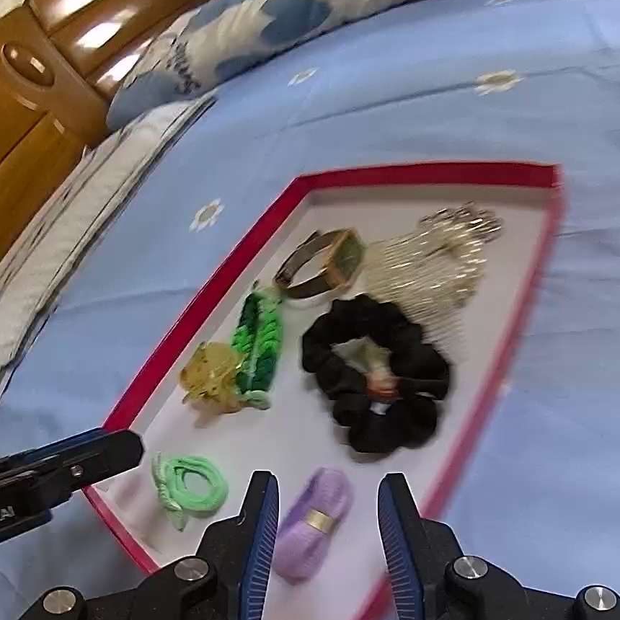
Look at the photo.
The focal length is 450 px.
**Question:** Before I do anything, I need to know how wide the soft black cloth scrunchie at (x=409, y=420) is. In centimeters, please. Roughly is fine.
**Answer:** It measures about 5 cm.

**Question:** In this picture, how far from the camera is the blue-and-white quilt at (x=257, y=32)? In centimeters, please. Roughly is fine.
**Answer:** About 66 cm from the camera.

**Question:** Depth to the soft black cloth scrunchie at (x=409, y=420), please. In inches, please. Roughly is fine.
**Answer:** Approximately 7 in.

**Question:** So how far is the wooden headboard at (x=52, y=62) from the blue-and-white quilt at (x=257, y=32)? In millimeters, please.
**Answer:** Around 616 mm.

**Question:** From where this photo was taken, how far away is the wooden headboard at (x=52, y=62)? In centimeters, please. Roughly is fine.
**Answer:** Somewhere near 79 cm.

